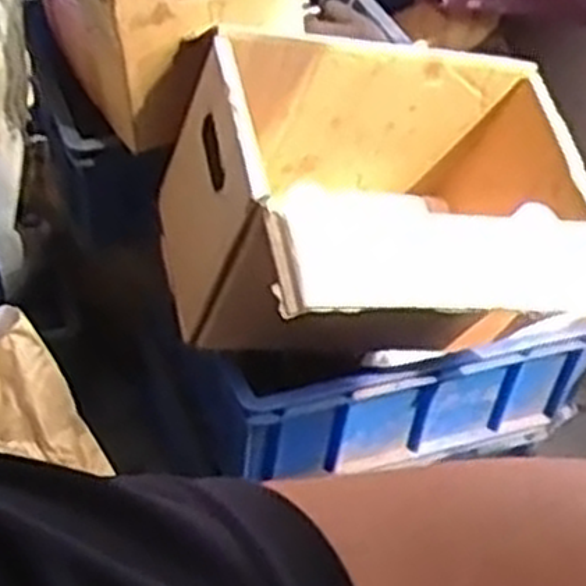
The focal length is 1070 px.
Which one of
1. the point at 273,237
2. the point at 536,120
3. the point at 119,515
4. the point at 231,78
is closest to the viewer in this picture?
the point at 119,515

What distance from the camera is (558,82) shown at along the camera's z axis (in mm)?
1457

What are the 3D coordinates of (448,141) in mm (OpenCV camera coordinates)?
(149, -146, 1061)

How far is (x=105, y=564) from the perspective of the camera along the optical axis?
0.727 feet

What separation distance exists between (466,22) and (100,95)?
509 mm

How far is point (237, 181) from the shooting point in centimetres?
83.3

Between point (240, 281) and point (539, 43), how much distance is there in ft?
2.356

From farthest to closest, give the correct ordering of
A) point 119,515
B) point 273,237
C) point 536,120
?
point 536,120 > point 273,237 > point 119,515

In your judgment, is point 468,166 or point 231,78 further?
point 468,166

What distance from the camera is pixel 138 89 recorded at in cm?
98.4

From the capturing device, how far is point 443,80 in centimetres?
98.9

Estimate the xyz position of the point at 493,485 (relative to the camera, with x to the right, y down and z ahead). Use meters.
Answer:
(0.047, 0.045, 0.253)

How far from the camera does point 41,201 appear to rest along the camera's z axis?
1.256 meters

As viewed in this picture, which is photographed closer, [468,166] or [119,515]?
[119,515]

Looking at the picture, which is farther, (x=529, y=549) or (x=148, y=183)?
(x=148, y=183)

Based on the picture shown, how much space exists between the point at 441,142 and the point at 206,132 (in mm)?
277

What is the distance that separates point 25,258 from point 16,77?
21.7cm

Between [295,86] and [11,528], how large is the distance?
0.760 m

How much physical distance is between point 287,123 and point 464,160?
0.197 meters

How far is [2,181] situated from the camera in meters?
1.074

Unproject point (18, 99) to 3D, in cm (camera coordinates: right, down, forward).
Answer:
(-27.1, -19.1, 104.6)

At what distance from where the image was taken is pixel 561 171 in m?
0.968

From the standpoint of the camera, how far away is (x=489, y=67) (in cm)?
99.4
